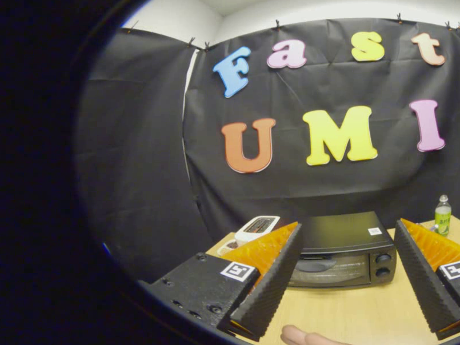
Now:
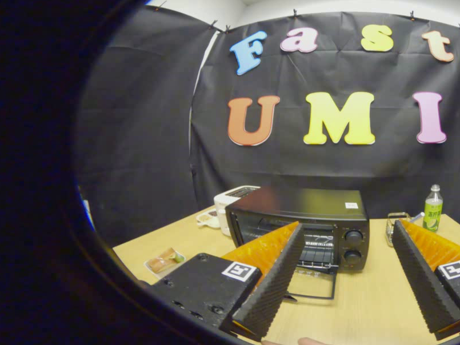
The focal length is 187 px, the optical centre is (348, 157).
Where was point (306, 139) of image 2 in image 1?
[309, 161]
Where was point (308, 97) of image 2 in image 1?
[305, 116]
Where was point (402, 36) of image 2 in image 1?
[392, 41]
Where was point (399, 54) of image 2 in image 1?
[391, 62]
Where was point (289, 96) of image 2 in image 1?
[284, 117]
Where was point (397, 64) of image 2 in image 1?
[390, 72]
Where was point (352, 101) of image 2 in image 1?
[350, 117]
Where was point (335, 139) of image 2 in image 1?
[338, 158]
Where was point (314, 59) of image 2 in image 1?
[305, 75]
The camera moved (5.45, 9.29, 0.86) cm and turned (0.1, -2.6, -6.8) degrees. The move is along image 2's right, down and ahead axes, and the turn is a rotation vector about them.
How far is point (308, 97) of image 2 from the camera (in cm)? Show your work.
Match in image 1: (305, 116)
Lens distortion: too large to triangulate
Depth ≈ 86.9 cm
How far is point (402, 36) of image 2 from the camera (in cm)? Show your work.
Match in image 1: (392, 41)
Lens distortion: too large to triangulate
Depth ≈ 87.4 cm
